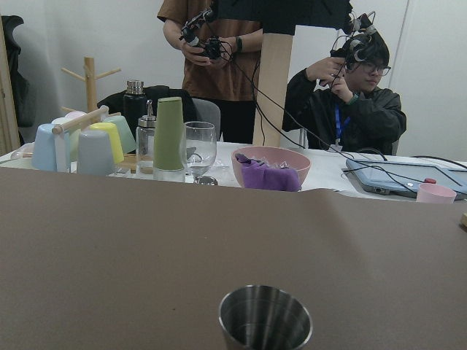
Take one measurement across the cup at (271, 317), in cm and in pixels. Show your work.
Actual size ≈ 4.6 cm
Edge pixels: (219, 317), (310, 317)
Size in pixels = 310 - 219 = 91 px
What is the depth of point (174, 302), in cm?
33.6
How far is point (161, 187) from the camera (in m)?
0.59
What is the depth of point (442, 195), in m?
0.77
